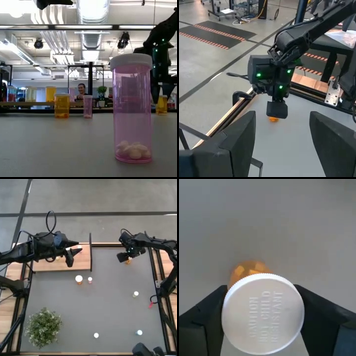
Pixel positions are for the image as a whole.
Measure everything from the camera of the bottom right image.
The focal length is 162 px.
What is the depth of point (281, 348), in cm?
8.4
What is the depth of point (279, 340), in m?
0.08
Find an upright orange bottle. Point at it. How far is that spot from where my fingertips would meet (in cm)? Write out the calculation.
Where the fingertips would meet: pixel (264, 294), depth ≈ 10.9 cm
Upright orange bottle: pixel (263, 313), depth ≈ 8.0 cm
Ahead = object depth - fingertip depth = 8.0 - 10.9 = -2.9 cm
Right of the fingertips ≈ -0.4 cm
Down from the fingertips ≈ 0.4 cm
Distance = sqrt(ahead^2 + right^2 + down^2) = sqrt((-2.9)^2 + (-0.4)^2 + 0.4^2) = 3.0 cm
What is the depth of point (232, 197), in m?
0.13
